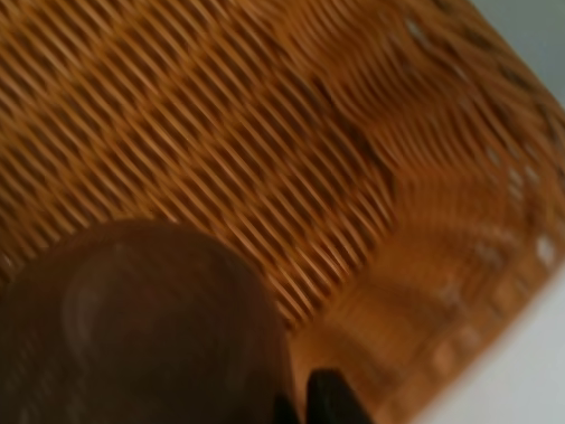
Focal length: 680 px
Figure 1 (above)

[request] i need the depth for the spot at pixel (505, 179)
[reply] approximately 20.4cm
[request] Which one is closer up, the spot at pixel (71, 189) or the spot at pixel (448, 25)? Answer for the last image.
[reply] the spot at pixel (448, 25)
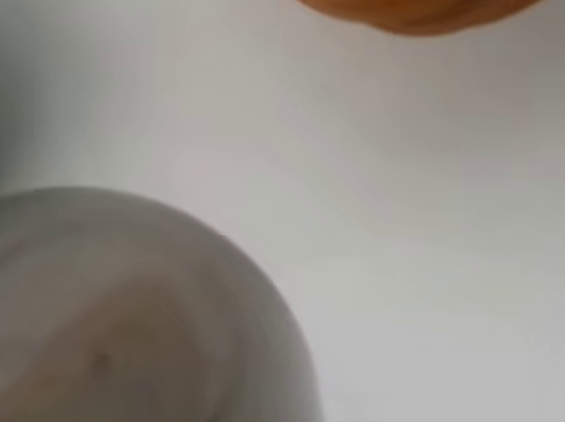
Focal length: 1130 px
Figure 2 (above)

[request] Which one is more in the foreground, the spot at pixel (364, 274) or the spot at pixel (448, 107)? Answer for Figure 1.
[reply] the spot at pixel (448, 107)
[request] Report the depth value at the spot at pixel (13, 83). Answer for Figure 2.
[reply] approximately 24.9cm
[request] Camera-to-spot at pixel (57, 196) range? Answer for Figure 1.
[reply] approximately 23.0cm
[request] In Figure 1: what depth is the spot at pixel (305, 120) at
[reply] approximately 23.8cm
